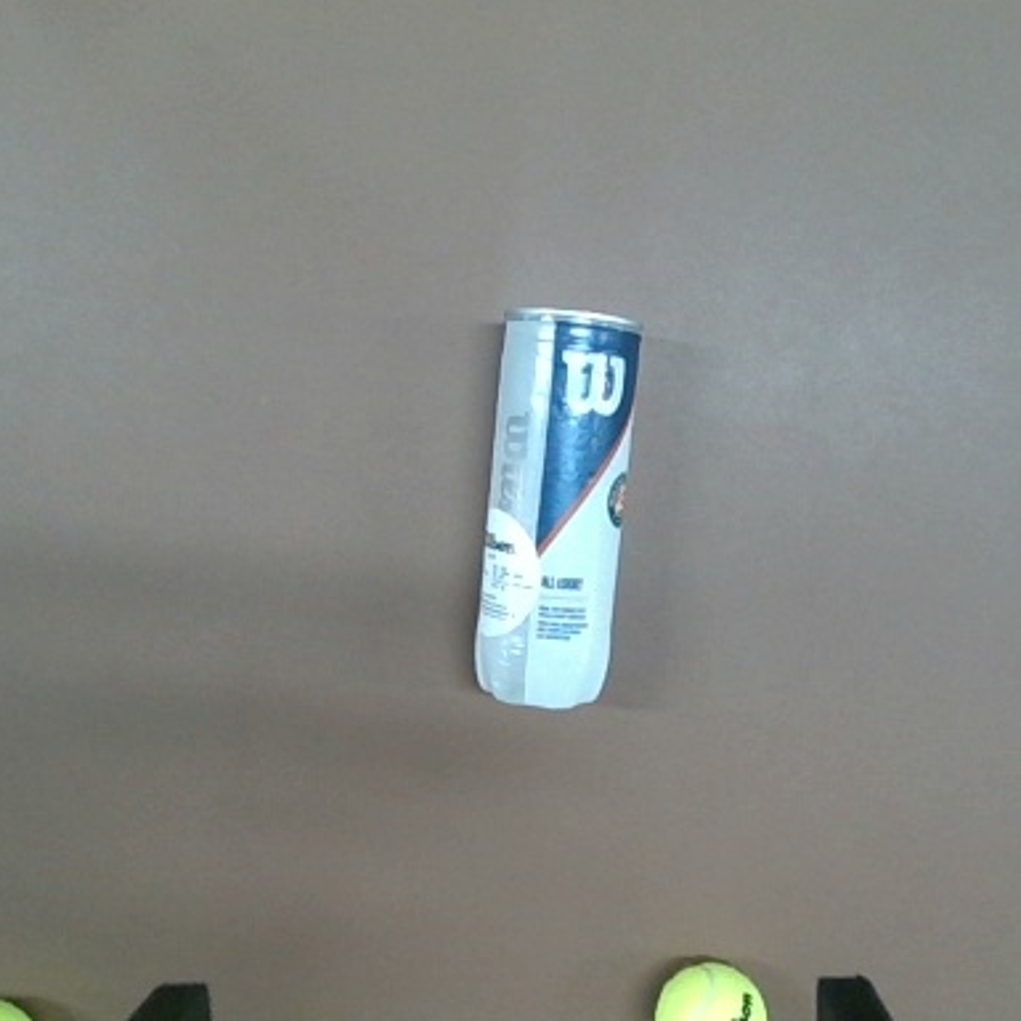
Question: What's the end-to-end length of the can located at (558, 510)?
Answer: Around 206 mm

Question: Determine the physical width of the can located at (558, 510).
Answer: Around 72 mm

